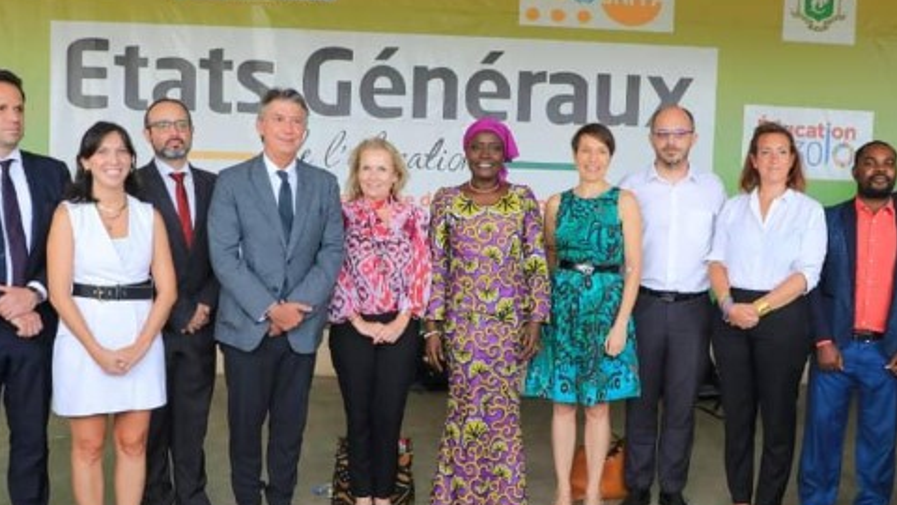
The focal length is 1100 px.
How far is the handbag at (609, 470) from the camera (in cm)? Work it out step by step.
Opposite edges: (614, 439), (614, 499)
Physical span ~ 25.1 cm
Span in pixels = 499 - 439 = 60 px
Distance = focal length * physical span / span in pixels = 1100 * 25.1 / 60 = 460.2 cm
